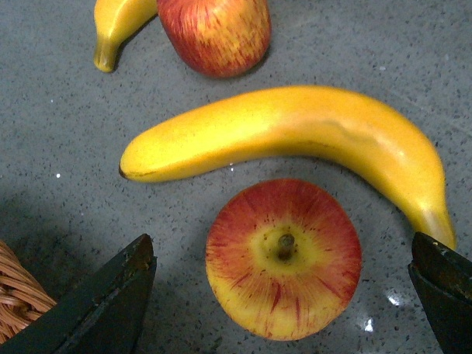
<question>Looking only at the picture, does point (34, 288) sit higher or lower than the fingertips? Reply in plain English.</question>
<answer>In the picture, point (34, 288) appears lower than the fingertips.</answer>
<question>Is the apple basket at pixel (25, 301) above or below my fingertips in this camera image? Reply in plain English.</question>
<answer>The apple basket at pixel (25, 301) appears below the fingertips in the camera image.</answer>
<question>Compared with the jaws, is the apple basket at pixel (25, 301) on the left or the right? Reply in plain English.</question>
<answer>To bring the tool in line with the apple basket at pixel (25, 301), nudge it left.</answer>
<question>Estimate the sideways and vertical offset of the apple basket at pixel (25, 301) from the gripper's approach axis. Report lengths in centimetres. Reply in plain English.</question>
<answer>To center the apple basket at pixel (25, 301) on the tool axis, the gripper moves 10.3 centimetres left and 4.2 centimetres down.</answer>
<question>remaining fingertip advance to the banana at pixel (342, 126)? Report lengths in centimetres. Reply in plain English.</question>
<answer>Along where the gripper points, the separation between its tips and the banana at pixel (342, 126) is 7.0 centimetres.</answer>
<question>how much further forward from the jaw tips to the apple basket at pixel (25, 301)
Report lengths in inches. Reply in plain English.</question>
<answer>Along the tool axis, the apple basket at pixel (25, 301) sits beyond the tool tip by 0.3 inches.</answer>
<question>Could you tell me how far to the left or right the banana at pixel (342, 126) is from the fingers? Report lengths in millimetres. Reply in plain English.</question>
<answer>The side offset from the fingertips to the banana at pixel (342, 126) works out to 39 millimetres right.</answer>
